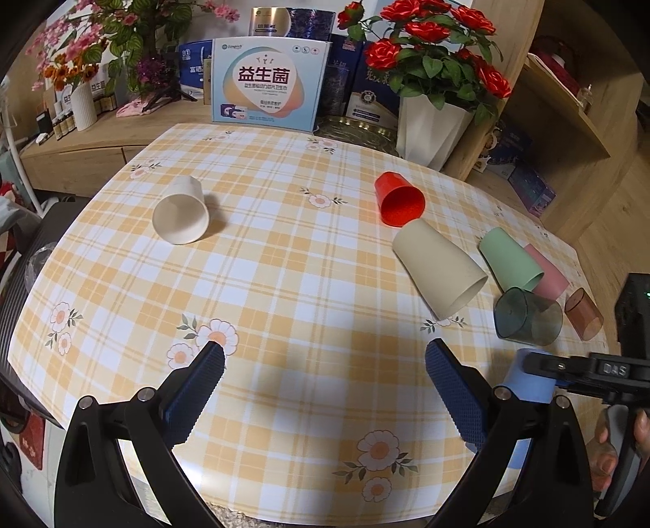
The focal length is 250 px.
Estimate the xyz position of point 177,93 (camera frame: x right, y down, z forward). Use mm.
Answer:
(-510, -617, 598)

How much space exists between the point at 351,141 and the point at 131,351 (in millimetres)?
585

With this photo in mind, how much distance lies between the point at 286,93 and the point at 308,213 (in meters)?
0.366

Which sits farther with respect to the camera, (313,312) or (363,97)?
(363,97)

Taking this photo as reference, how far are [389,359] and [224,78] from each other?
64.6 cm

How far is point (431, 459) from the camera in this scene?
16.4 cm

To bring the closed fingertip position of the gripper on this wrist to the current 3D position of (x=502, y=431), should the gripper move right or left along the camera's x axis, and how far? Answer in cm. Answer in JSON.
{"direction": "right", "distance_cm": 5.1}

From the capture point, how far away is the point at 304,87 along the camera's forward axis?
1.473ft

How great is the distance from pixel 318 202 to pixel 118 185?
1.114 ft

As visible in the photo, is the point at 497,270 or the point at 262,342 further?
the point at 497,270

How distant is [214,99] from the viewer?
47.2 centimetres

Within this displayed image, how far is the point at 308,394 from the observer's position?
0.190m

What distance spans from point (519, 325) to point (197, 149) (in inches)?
22.16

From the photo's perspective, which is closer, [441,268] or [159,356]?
[159,356]

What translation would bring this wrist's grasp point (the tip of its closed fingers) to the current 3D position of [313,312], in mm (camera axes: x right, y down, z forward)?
(-9, 5, 107)

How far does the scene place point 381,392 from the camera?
0.659ft

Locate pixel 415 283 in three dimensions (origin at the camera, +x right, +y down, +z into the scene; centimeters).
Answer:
(10.2, 1.5, 26.5)

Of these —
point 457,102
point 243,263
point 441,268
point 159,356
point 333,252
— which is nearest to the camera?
point 159,356

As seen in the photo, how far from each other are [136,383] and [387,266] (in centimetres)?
29.3

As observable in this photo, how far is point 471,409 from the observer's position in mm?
64

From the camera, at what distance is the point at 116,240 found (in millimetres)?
235

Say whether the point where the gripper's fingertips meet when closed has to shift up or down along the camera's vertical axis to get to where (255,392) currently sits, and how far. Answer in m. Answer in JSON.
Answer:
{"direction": "down", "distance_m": 0.065}

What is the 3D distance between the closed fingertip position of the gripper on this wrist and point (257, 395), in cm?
10.0

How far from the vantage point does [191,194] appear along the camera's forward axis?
224mm

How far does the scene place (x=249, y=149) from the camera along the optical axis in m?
0.396

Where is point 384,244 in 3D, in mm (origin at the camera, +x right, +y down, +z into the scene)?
(78, -32, 310)

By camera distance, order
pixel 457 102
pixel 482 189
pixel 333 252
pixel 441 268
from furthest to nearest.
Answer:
pixel 482 189, pixel 457 102, pixel 333 252, pixel 441 268
